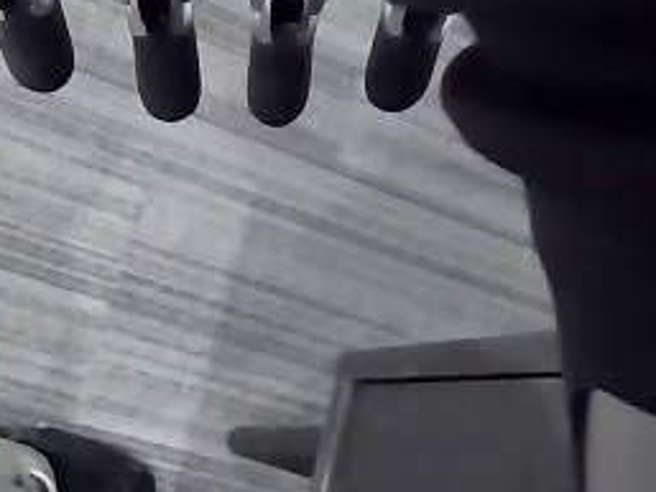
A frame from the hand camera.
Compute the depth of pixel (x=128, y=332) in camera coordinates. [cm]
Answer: 66.3
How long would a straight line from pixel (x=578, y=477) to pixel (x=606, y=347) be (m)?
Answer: 0.042
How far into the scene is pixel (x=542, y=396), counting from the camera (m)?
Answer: 0.259
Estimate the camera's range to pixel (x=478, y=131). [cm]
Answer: 6.0
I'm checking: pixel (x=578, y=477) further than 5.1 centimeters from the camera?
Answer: yes
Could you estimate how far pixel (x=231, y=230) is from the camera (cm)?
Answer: 70.5
